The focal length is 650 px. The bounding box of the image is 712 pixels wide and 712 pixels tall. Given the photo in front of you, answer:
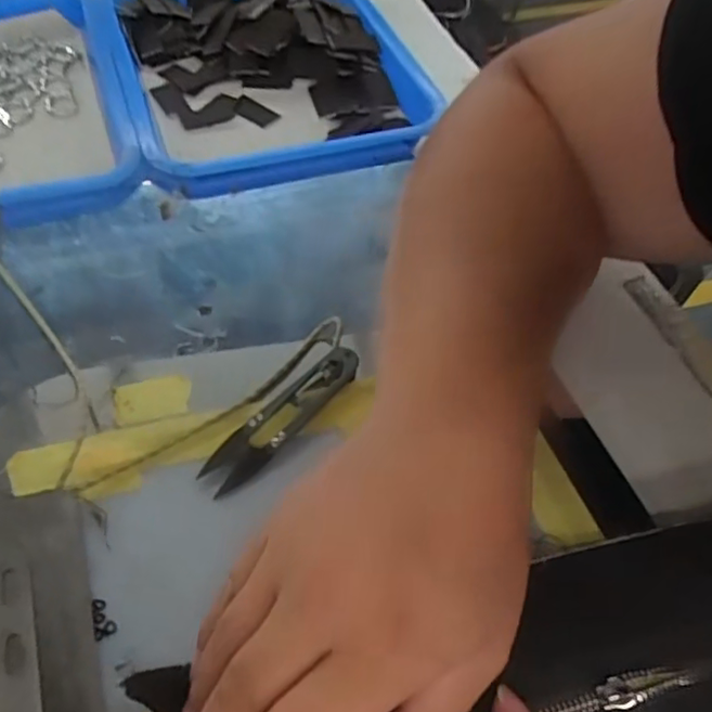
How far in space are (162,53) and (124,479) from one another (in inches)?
16.16

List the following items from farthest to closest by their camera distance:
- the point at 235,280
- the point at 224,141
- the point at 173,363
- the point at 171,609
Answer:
the point at 224,141 → the point at 235,280 → the point at 173,363 → the point at 171,609

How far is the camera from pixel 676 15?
0.999ft

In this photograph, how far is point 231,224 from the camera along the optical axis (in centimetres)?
41.5

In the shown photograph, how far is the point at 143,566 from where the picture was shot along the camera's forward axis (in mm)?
270

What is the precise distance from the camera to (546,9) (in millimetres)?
2483

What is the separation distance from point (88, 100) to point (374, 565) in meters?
0.463

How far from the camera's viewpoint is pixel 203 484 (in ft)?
0.973

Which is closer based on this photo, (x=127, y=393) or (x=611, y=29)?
(x=127, y=393)

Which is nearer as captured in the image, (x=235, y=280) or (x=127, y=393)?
(x=127, y=393)

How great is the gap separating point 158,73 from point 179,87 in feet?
0.097

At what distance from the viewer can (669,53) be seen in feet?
1.037

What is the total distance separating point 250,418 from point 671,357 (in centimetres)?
24.9

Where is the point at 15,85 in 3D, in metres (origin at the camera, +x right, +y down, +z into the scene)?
(-0.276, -0.218, 0.520)

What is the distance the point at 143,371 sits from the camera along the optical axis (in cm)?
33.6

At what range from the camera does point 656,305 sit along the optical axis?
432mm

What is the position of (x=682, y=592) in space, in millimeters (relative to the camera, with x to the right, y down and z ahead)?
(141, 104, 293)

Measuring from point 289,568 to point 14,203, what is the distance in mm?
326

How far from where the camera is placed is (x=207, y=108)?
0.525 meters

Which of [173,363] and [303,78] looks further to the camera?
[303,78]

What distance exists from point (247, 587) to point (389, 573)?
0.182ft

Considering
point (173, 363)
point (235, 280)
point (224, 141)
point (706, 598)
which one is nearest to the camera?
point (706, 598)

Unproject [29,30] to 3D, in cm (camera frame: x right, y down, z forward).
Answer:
(-28.0, -27.5, 55.5)
